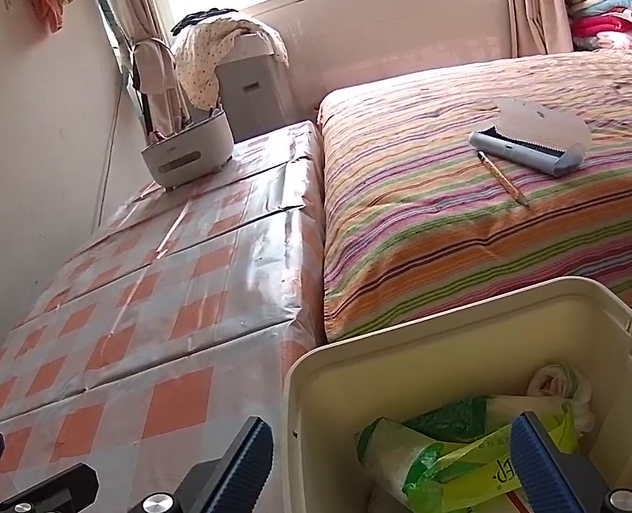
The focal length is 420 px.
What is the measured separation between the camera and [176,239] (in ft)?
1.99

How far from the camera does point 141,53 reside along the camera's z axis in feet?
5.16

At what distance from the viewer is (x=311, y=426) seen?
0.23m

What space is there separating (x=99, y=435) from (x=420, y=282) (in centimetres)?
29.6

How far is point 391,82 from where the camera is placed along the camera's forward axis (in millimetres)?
1341

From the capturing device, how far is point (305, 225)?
1.612 feet

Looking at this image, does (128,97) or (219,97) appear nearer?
(128,97)

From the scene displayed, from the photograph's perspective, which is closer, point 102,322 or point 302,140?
point 102,322

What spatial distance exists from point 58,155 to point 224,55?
120.4 centimetres

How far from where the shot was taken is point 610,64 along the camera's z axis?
99.9 cm

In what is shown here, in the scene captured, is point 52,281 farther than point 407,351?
Yes

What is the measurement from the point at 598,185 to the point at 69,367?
1.926 ft

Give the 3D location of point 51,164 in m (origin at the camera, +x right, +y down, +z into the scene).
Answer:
(-0.813, -0.301, 1.062)

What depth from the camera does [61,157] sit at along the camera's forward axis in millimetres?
1117

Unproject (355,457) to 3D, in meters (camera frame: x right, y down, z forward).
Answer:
(0.025, 0.143, 0.272)

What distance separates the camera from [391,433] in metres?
0.24

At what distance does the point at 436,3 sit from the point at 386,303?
2.80m

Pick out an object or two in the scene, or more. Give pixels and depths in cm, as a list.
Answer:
- pencil (503,178): 39.8 cm
- striped bed (628,205): 32.1 cm
- blue case (527,151): 40.4 cm
- tissue wad (561,384): 24.1 cm
- green bag (446,461): 19.1 cm
